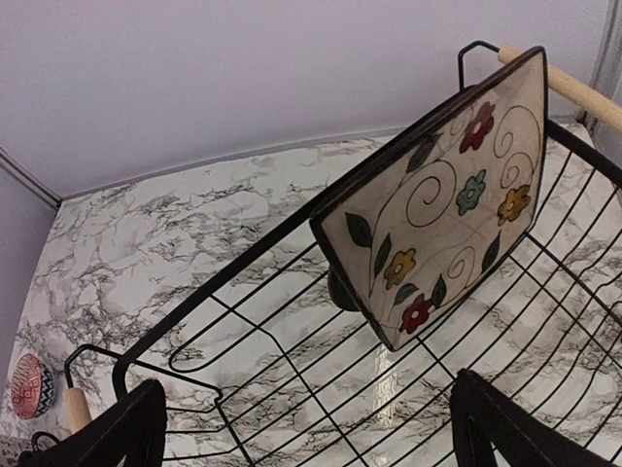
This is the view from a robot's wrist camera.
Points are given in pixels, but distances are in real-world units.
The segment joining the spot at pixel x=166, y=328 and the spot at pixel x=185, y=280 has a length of 21.3 centimetres.
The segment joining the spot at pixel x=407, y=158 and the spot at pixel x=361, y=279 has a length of 7.9 centimetres.
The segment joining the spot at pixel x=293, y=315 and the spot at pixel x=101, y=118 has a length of 47.4 centimetres.
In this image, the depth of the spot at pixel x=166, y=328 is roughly 24.9 centimetres.
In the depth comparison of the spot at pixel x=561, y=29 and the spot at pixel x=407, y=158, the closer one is the spot at pixel x=407, y=158.
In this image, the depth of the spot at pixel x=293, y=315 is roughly 37.9 centimetres.
